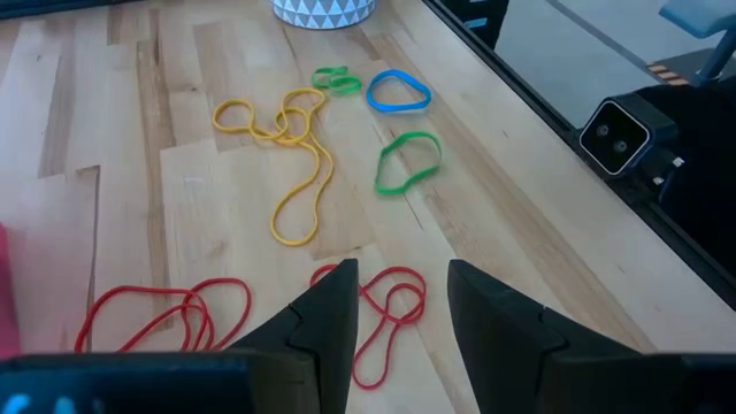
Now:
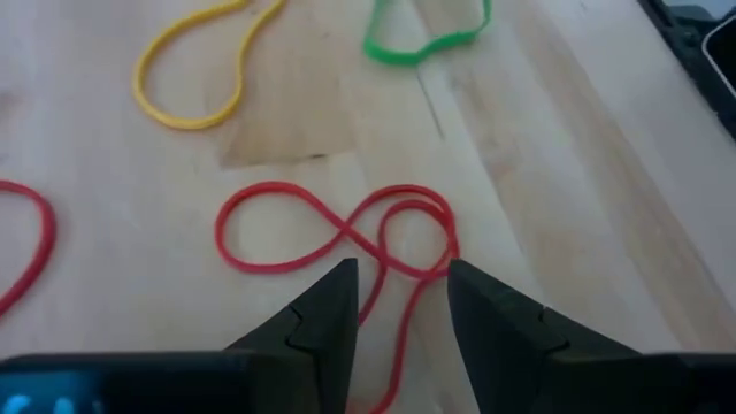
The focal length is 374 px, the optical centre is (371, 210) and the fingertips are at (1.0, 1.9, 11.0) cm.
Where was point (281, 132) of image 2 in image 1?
[338, 239]
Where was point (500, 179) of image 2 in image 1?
[456, 245]
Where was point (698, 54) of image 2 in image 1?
[581, 147]
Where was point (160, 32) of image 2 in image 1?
[278, 201]
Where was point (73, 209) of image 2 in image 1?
[256, 288]
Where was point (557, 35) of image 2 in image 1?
[488, 155]
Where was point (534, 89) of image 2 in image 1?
[474, 190]
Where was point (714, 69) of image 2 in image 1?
[589, 154]
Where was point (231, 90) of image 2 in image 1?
[313, 222]
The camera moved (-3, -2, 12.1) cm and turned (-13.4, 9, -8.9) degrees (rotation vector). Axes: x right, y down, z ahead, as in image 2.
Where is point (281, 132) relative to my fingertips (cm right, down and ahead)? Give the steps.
Same point in image 1: (338, 239)
Lens distortion: small
Corrected for the turn = (338, 239) rotated by (13.4, -9, 8.9) degrees = (279, 140)
Shift in y = 140 - 132 = 8 px, too small to triangulate
Depth by eye: about 12.2 cm
Right of the camera = (x - centre x) * depth / focal length = (281 - 371) * 12.2 / 374 = -2.9 cm
Down from the camera = (y - centre y) * depth / focal length = (132 - 210) * 12.2 / 374 = -2.5 cm
From the fingertips = (right, down, depth) - fingertips = (-2.9, -2.5, 12.2) - (1.0, 1.9, 11.0) = (-3.9, -4.4, 1.2) cm
Is that point where the fingertips would close? no
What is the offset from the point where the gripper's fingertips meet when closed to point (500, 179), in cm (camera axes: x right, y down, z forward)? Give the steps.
Same point in image 1: (456, 245)
Lens distortion: small
Corrected for the turn = (456, 245) rotated by (13.4, -9, 8.9) degrees = (396, 165)
Shift in x = 396 - 500 = -104 px
Pixels from centre = 396 - 371 = 25 px
Depth = (focal length * move right - pixels from centre * move ahead) / shift = (374 * (-3) - 25 * 12.1) / (-104) = (-1122 - 302.5) / (-104) = -1424.5 / (-104) = 13.7 cm
Right of the camera = (x - centre x) * depth / focal length = (500 - 371) * 13.7 / 374 = 4.7 cm
Down from the camera = (y - centre y) * depth / focal length = (179 - 210) * 13.7 / 374 = -1.1 cm
From the fingertips = (right, down, depth) - fingertips = (4.7, -1.1, 13.7) - (1.0, 1.9, 11.0) = (3.7, -3.0, 2.7) cm
Is that point where the fingertips would close? no
